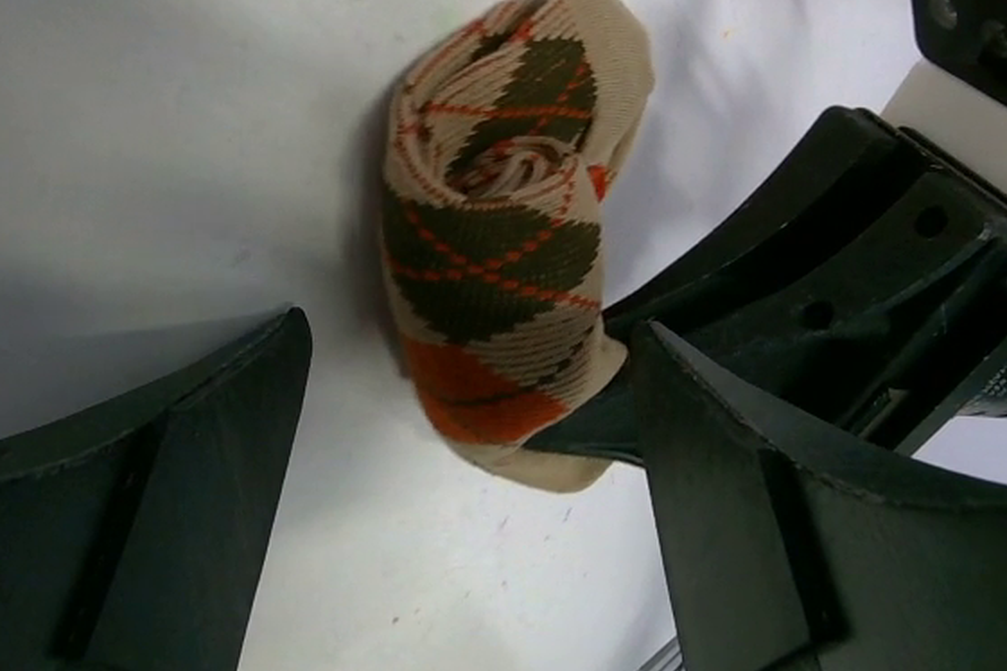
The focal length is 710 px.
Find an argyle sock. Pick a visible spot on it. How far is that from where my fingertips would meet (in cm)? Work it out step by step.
Where the fingertips would meet: at (466, 332), depth ≈ 14.9 cm
Argyle sock: at (516, 119), depth ≈ 16.2 cm
Ahead = object depth - fingertip depth = 16.2 - 14.9 = 1.3 cm
Right of the fingertips ≈ 1.1 cm
Down from the fingertips ≈ -4.7 cm
Distance = √(ahead² + right² + down²) = √(1.3² + 1.1² + (-4.7)²) = 5.0 cm
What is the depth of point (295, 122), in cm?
13.6
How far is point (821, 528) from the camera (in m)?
0.06
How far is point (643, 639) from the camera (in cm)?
56.6
